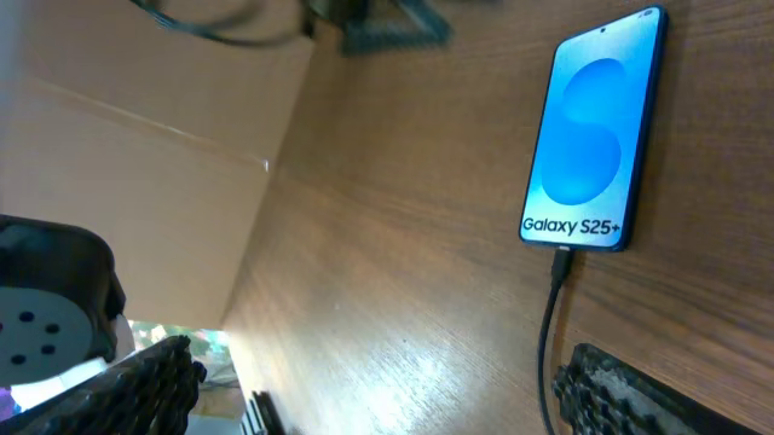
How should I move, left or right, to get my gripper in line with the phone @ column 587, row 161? Right
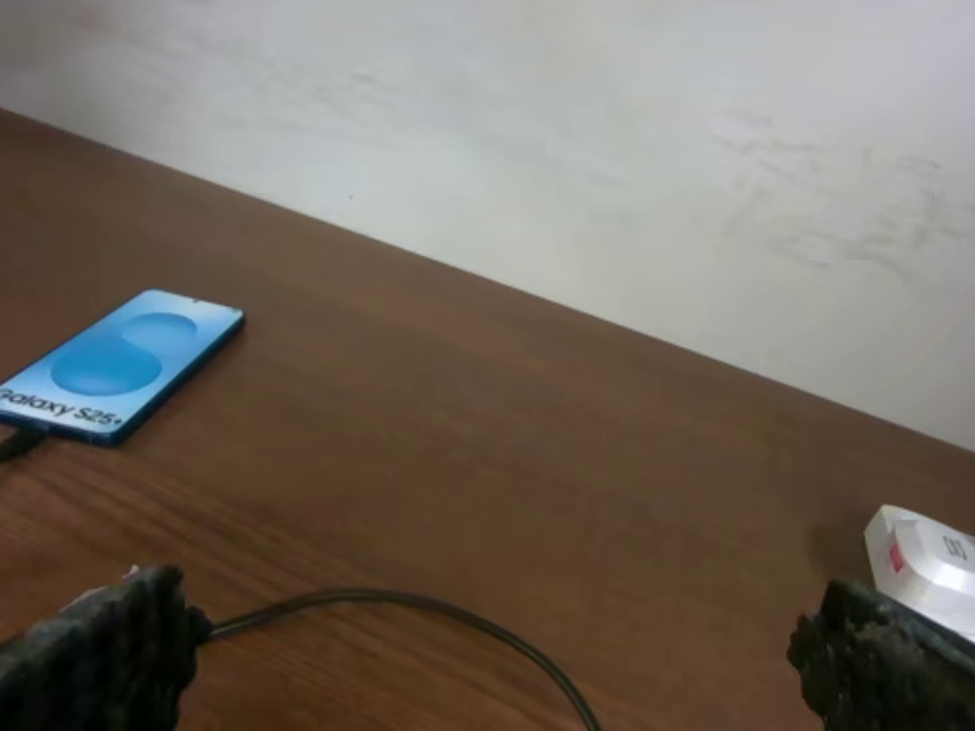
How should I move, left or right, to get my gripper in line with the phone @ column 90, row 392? Left
